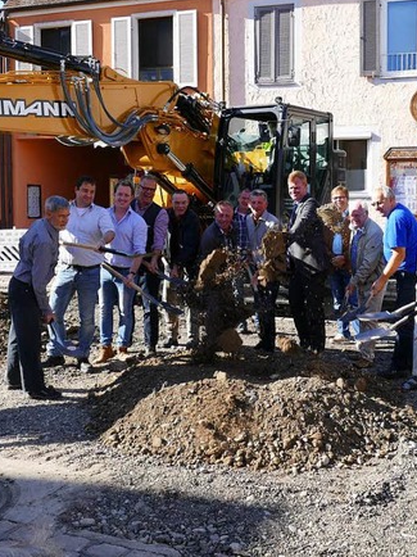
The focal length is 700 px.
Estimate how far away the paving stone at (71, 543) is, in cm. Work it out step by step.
Opposite edges: (53, 541), (89, 541)
Actual size ≈ 18.2 cm
Apparent size = 89 - 53 = 36 px
Depth = focal length × actual size / apparent size = 700 × 18.2 / 36 = 353.9 cm
